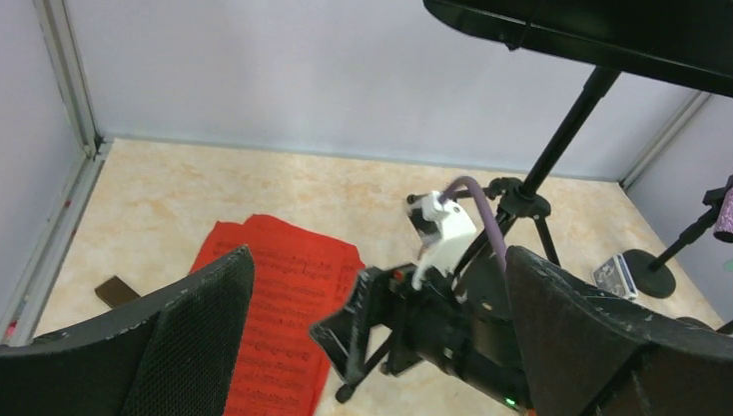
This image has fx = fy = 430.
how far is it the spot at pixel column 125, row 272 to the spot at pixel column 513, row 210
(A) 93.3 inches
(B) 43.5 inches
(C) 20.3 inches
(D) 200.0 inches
C
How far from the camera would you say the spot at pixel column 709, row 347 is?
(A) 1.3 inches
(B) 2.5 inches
B
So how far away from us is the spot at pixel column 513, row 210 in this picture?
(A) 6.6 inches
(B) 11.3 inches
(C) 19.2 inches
C
